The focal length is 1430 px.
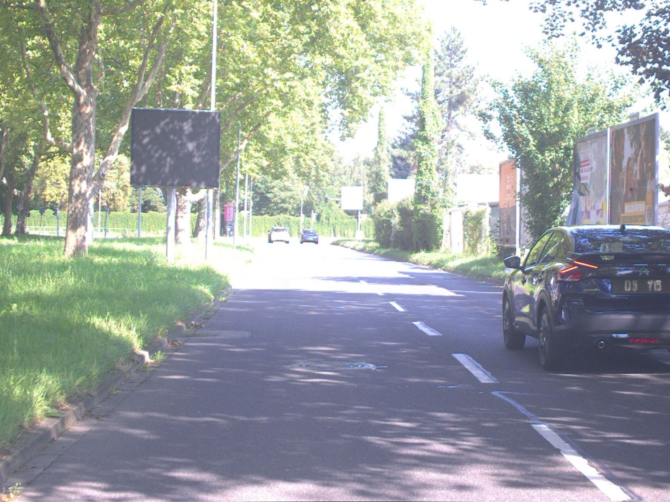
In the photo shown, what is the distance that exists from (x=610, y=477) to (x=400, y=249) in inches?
2738

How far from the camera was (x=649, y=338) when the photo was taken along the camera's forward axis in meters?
13.6

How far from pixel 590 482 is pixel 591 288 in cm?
552

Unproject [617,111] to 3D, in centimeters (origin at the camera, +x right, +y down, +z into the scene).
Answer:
(680, -334, 3458)

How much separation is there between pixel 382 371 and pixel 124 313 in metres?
3.62

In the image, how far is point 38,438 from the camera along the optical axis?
906 centimetres

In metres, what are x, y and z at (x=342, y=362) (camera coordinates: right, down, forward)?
(0.08, 1.20, 15.62)

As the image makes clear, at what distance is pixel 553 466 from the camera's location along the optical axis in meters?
8.92

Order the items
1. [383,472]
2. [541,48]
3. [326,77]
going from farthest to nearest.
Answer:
[326,77] → [541,48] → [383,472]

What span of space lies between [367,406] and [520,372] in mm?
3142

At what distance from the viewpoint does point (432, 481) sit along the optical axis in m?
8.51

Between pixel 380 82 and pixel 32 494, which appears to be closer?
pixel 32 494

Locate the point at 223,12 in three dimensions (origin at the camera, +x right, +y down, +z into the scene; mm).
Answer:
(-3684, -7827, 47347)

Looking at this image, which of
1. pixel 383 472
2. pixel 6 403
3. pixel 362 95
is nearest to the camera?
pixel 383 472

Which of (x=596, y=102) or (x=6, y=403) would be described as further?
(x=596, y=102)

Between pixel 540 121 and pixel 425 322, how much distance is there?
52.7 feet

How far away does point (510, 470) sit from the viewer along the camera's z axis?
873 centimetres

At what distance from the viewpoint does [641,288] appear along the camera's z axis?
13.5 meters

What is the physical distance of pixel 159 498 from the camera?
7833 mm

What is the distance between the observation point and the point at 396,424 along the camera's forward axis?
10736 mm

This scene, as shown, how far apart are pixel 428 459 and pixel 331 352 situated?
24.6 feet

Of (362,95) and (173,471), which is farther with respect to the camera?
(362,95)

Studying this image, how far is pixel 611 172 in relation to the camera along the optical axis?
32231 millimetres
